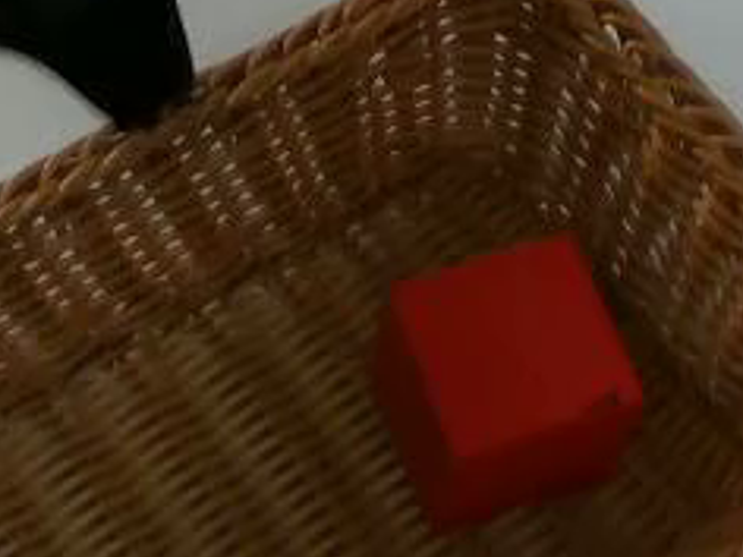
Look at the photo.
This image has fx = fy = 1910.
**Does the cube stretch wider than 4 cm? Write 1 for yes and 0 for no.**
1

**What is the distance between the camera and the cube? Tell me briefly.**
Around 46.8 cm.

